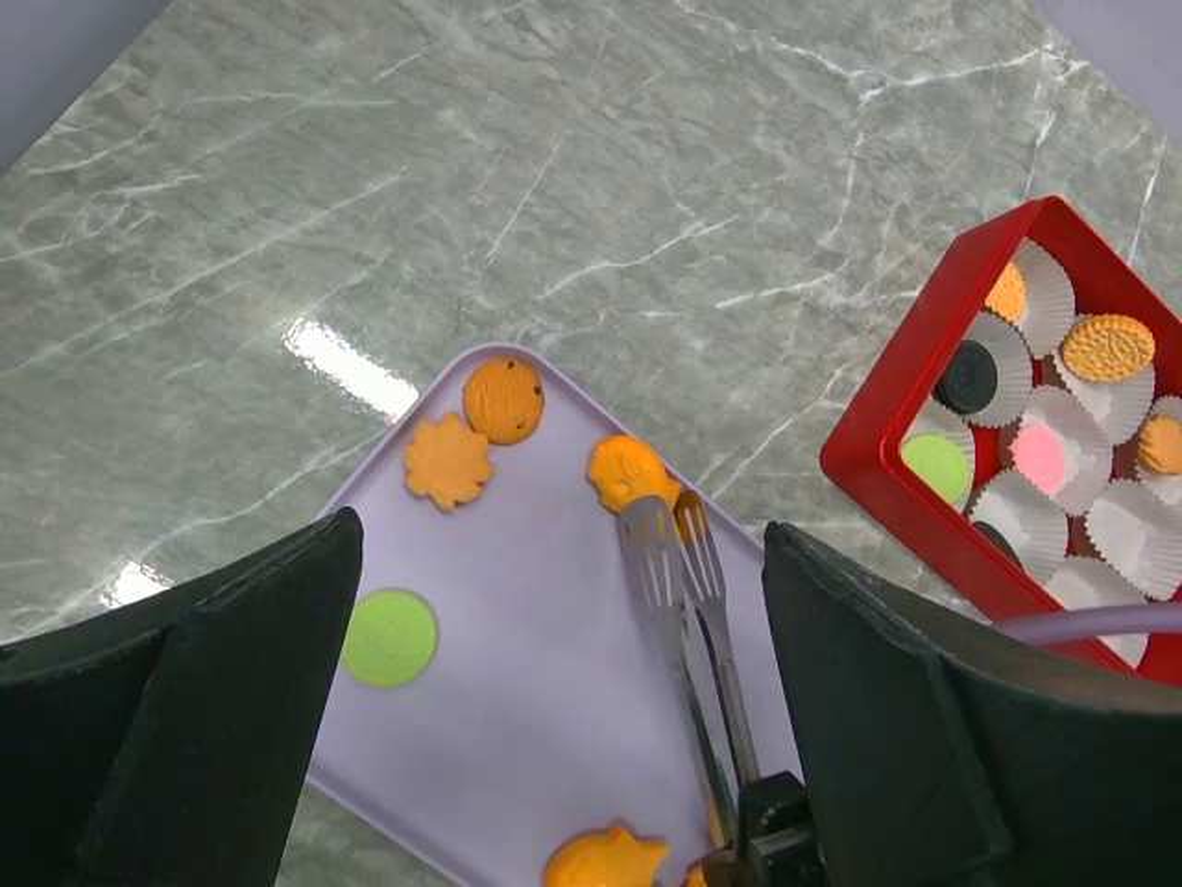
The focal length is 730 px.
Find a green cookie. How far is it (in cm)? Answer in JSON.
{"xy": [392, 638], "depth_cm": 33.9}
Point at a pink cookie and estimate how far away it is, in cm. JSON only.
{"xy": [1040, 457], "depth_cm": 45.2}
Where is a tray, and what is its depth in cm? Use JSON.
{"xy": [540, 734], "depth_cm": 35.8}
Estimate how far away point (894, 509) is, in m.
0.399
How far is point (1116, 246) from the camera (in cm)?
50.6
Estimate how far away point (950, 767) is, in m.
0.072
